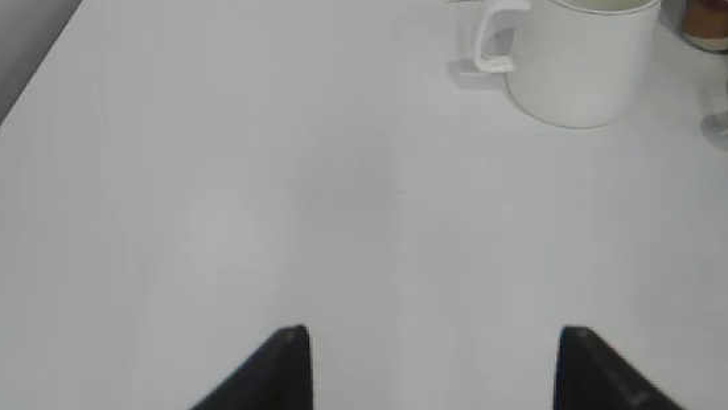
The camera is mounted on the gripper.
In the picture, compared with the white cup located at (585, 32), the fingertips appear lower.
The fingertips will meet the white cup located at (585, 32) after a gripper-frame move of 96 mm to the right, 26 mm up and 296 mm forward.
